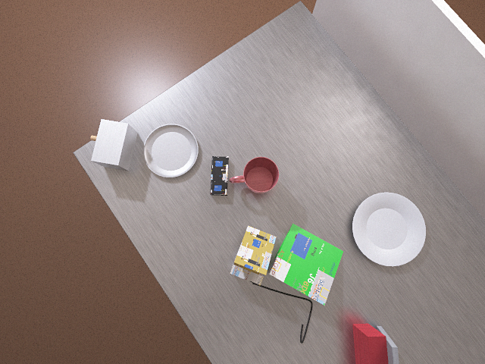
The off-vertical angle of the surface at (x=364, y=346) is 0 deg.
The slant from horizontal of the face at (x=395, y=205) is 21 deg.
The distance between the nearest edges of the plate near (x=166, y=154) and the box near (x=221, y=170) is 3.9 centimetres.
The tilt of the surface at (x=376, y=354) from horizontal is 0 deg.
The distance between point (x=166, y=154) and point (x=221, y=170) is 15.6 centimetres.
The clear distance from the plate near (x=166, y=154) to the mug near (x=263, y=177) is 10.8 centimetres.
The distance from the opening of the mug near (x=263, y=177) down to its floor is 7.8 centimetres.
